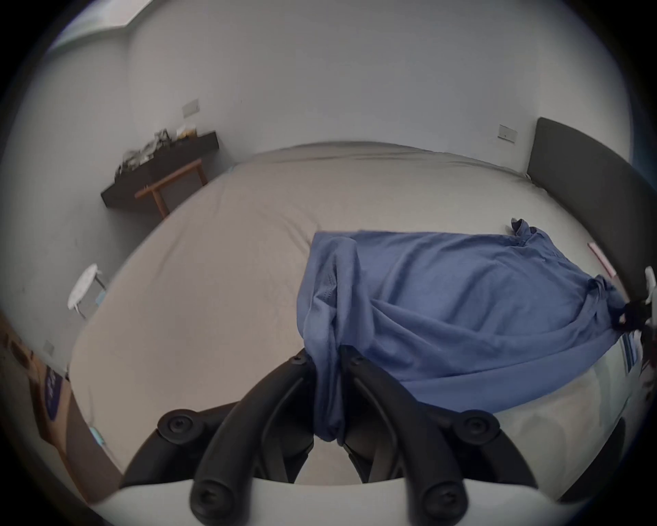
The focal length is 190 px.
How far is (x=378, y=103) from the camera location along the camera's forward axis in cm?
84.2

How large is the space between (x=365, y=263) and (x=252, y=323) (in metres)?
0.19

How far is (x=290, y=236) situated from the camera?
0.39 metres

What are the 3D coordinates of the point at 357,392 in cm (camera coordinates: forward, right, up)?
(7.0, 1.2, -5.4)

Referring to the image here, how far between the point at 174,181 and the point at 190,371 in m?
0.93

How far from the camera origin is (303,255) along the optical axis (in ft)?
1.14

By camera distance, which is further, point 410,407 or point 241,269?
point 241,269

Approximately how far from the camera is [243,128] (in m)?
1.01

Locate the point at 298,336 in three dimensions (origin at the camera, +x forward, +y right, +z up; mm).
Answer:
(239, -40, -95)

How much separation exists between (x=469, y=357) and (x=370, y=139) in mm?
1206

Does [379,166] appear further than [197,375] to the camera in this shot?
Yes

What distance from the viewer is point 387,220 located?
1.362 ft

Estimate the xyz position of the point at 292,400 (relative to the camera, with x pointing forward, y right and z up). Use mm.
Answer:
(63, -14, -53)

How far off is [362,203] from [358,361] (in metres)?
0.45

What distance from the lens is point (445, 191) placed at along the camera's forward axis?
0.52 meters

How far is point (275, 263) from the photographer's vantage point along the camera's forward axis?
340 mm

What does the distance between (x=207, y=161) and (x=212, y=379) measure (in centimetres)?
158.4

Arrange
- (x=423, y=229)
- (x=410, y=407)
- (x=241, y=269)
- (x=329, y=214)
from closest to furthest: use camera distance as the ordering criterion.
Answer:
(x=410, y=407), (x=241, y=269), (x=423, y=229), (x=329, y=214)

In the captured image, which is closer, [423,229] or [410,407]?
[410,407]

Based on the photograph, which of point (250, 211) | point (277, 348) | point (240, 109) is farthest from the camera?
point (240, 109)

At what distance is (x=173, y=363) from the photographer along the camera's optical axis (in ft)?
0.67

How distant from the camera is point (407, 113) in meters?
0.85

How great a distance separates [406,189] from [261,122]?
105.5cm
